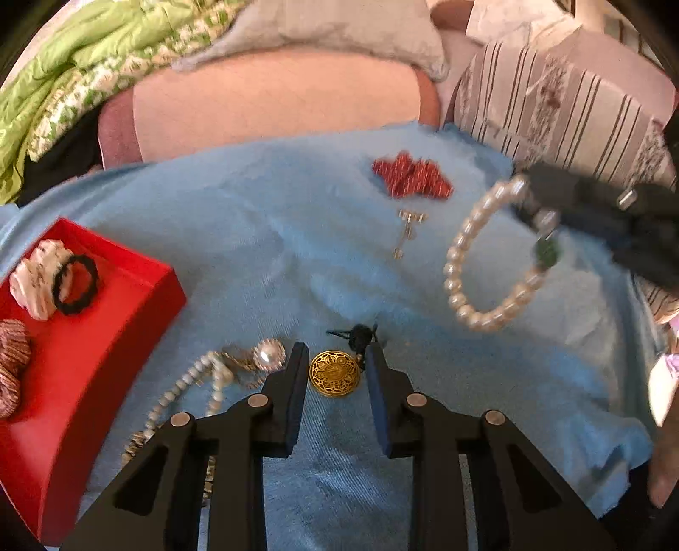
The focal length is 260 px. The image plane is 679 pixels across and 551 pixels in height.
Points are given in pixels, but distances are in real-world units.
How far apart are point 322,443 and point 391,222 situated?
20.9 cm

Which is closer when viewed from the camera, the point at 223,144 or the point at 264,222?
the point at 264,222

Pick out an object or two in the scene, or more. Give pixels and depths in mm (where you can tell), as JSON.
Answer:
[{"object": "round gold pendant", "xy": [335, 374], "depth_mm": 121}, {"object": "shiny stone", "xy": [269, 354], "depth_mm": 146}, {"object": "blue cloth", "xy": [264, 254], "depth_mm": 207}, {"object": "pearl bracelet", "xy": [479, 271]}, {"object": "black cord", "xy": [359, 336]}, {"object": "checked scrunchie", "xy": [11, 364]}]

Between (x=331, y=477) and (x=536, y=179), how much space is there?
0.159 meters

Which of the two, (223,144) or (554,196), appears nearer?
(554,196)

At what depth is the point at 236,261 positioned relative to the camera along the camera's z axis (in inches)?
7.81

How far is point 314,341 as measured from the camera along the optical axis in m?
0.161

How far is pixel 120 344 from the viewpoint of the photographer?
0.344 feet

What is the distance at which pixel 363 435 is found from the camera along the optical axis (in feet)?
0.404

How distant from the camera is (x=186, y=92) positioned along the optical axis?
311 millimetres

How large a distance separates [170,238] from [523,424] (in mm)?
327

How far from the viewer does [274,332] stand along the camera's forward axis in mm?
161

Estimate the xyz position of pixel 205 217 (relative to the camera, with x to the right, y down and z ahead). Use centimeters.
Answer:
(-13.3, -6.6, 23.3)

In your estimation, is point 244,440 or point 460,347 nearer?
point 244,440

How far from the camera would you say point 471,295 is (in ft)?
0.653

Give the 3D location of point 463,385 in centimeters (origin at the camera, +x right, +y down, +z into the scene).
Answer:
(8.1, 6.6, 14.5)

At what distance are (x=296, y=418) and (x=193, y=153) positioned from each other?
1.568 ft

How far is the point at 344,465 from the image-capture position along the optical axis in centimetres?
11.1
